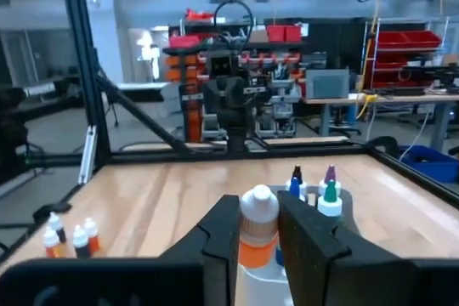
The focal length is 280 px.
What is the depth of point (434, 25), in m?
4.374
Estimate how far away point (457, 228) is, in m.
0.430
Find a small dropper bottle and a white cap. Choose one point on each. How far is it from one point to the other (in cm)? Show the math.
Small dropper bottle: at (90, 226), depth ≈ 39.0 cm
White cap: at (51, 236), depth ≈ 37.3 cm
Gap across the image ≈ 4.6 cm
Depth gap = 39.0 - 37.3 = 1.7 cm
Distance = √(gap across the image² + depth gap²) = √(4.6² + 1.7²) = 4.9 cm
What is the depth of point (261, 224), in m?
0.096
